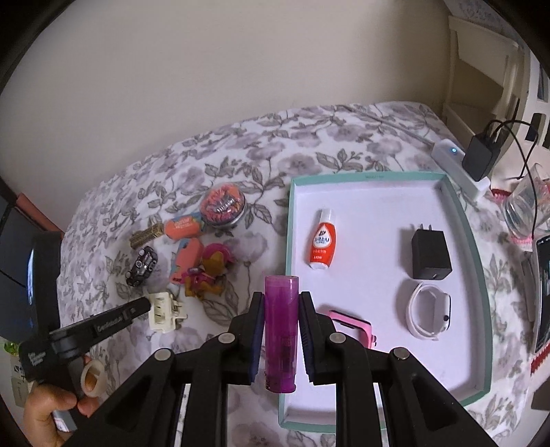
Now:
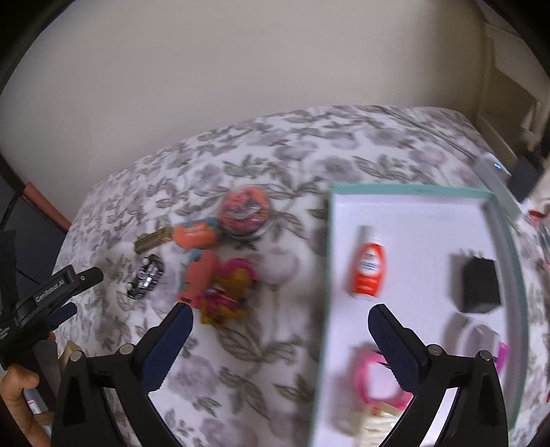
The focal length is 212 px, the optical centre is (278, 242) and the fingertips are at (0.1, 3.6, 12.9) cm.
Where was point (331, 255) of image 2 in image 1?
[290, 235]
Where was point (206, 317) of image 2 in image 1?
[189, 291]
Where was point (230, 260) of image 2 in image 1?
[211, 246]
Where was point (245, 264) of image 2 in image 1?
[223, 248]
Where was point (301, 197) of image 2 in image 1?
[270, 190]
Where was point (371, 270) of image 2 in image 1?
[324, 244]
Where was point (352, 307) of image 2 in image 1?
[310, 275]
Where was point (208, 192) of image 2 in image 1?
[193, 191]
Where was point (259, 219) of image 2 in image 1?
[234, 211]
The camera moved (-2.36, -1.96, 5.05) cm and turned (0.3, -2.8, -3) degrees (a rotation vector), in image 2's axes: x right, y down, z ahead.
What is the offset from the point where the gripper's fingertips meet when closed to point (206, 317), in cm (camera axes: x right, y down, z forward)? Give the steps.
In image 1: (189, 291)
Lens distortion: too large to triangulate
Estimated depth ≈ 19.8 cm
Right of the camera ≈ -7.4 cm
Down from the camera ≈ 7.6 cm
From the fingertips = (right, down, depth) - fingertips = (-7.4, 7.6, 19.8) - (0.1, 3.6, 12.9) = (-7.5, 4.0, 6.9) cm
Would closing now pinch that exact spot? no
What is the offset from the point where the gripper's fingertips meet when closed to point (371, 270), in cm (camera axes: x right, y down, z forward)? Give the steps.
In image 1: (324, 244)
Lens distortion: too large to triangulate
Estimated depth ≈ 17.7 cm
Right of the camera ≈ 8.4 cm
Down from the camera ≈ 2.6 cm
From the fingertips = (right, down, depth) - fingertips = (8.4, 2.6, 17.7) - (0.1, 3.6, 12.9) = (8.3, -1.0, 4.8) cm
Would closing now pinch that exact spot? no
